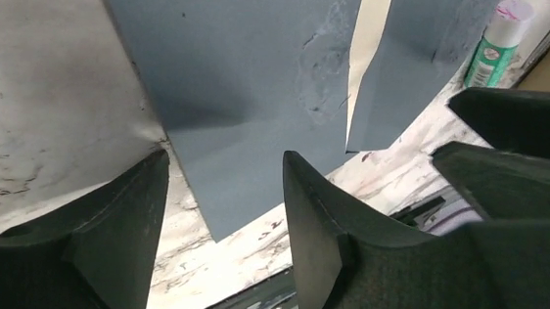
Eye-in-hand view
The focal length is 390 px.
If the gripper moves 120 mm in the direction it points, is it still short of the pale cream strip, or not? Answer yes or no.
No
How far laterally do the gripper fingers have to travel to be aligned with the pale cream strip in mm?
About 66 mm right.
what sideways move puts the gripper in line with the green glue stick in mm?
For the green glue stick: 166 mm right.
how far is the green glue stick in front of gripper along the direction its pointing
(in mm)
101 mm.
